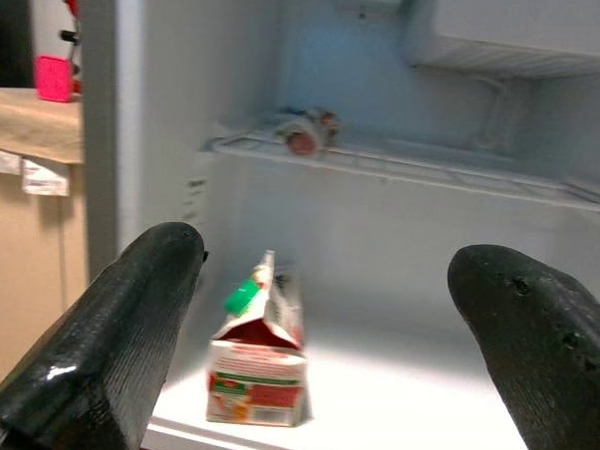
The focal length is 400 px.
How far do you reckon pixel column 507, row 294 is from pixel column 143, row 353? Answer in mm. Answer in JSON. -> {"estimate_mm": 69}
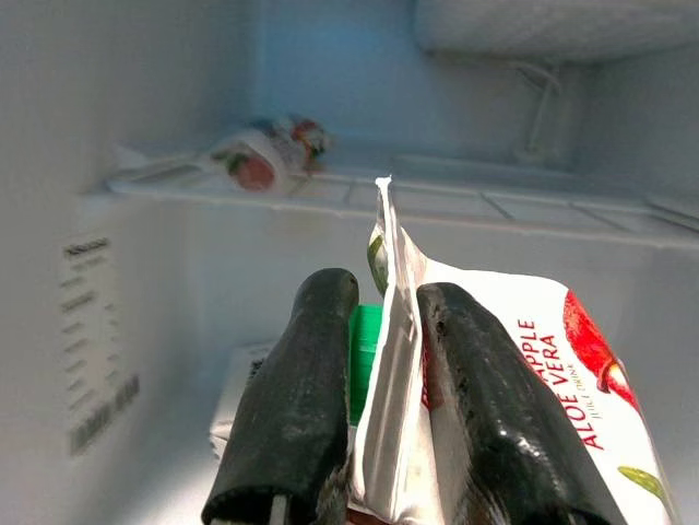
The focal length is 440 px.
How far do you reckon pixel column 511, row 116 is from the green cap @ column 363, row 345? Answer in mm. Answer in JSON. -> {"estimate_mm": 393}
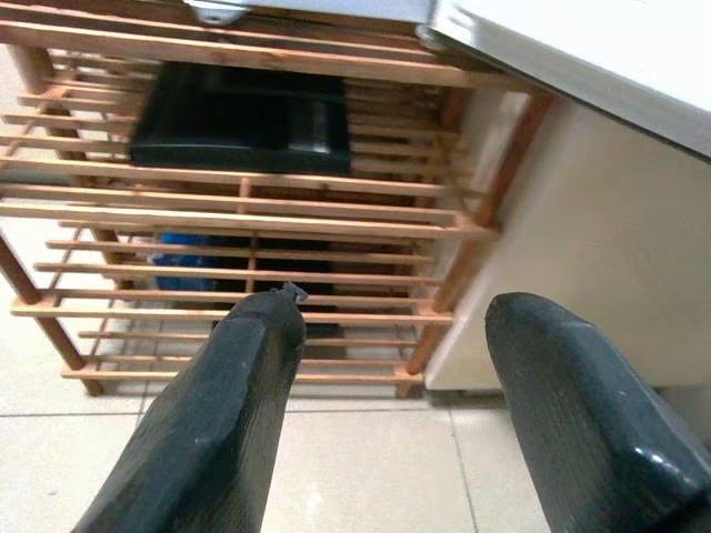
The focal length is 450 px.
How far do you reckon pixel column 90, row 48 is from pixel column 307, row 438? Answer in mm. Answer in JSON. -> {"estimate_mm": 673}
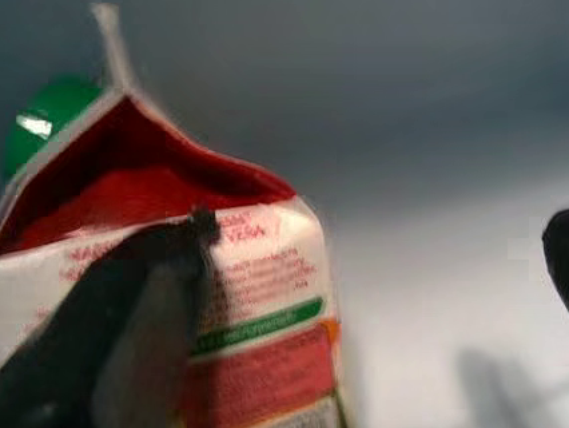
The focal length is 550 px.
How far do you reckon the small carton @ column 225, row 356 is from pixel column 114, row 150? Answer in mm. Answer in JSON. -> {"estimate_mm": 53}
